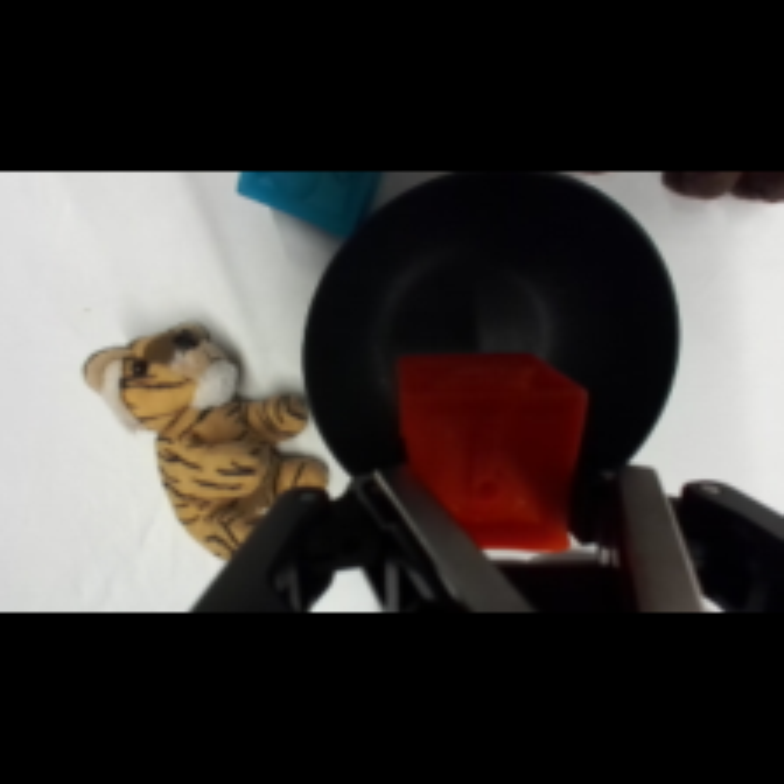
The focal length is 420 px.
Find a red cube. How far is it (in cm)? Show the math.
Position in the image: (491, 442)
Edge pixels: (407, 453), (575, 453)
Apparent span = 575 - 407 = 168 px
Physical span: about 5.0 cm
Distance = focal length * physical span / apparent span = 420 * 5.0 / 168 = 12.5 cm
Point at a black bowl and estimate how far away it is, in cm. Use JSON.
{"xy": [491, 281], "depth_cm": 24.5}
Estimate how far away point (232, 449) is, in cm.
21.7
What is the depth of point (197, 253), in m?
0.247
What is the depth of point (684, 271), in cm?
24.0
